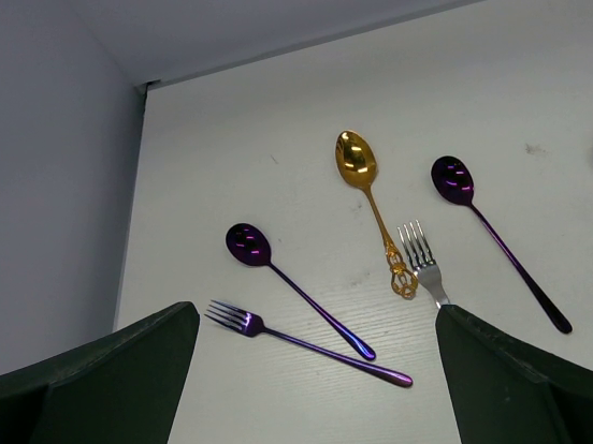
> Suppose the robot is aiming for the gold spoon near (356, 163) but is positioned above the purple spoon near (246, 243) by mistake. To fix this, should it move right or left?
Right.
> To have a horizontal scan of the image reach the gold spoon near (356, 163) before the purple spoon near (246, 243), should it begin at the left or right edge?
Right.
